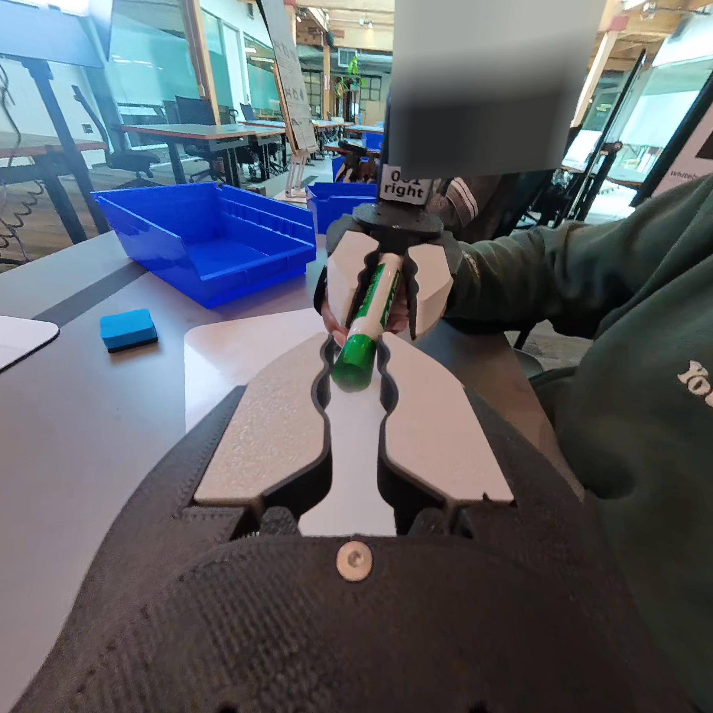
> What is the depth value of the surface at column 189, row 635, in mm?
roughly 42 mm
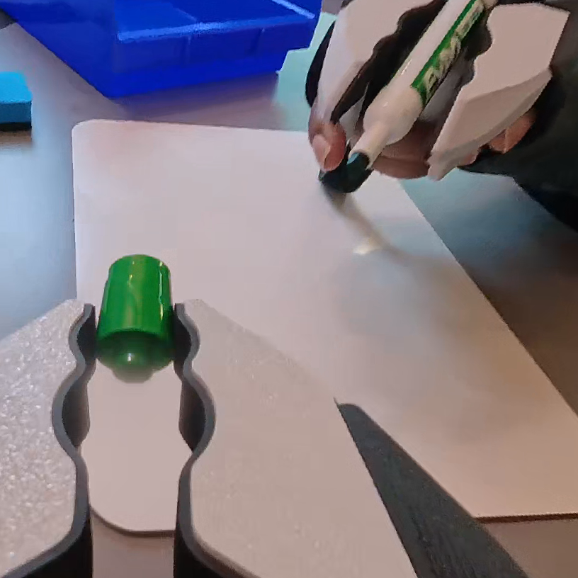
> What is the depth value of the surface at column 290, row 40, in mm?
roughly 534 mm
